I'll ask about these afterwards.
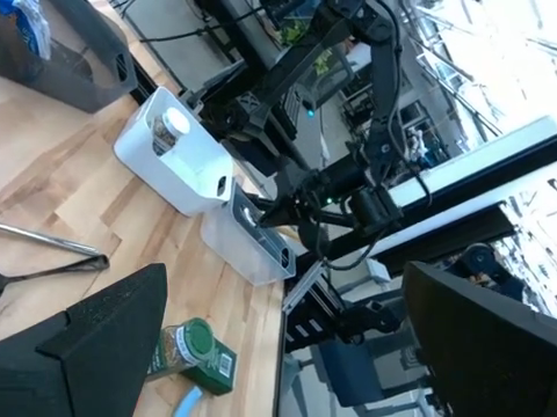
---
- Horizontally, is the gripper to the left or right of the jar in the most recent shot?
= right
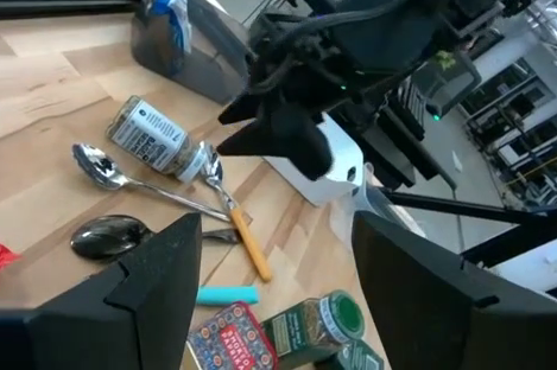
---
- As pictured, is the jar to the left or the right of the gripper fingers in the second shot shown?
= left
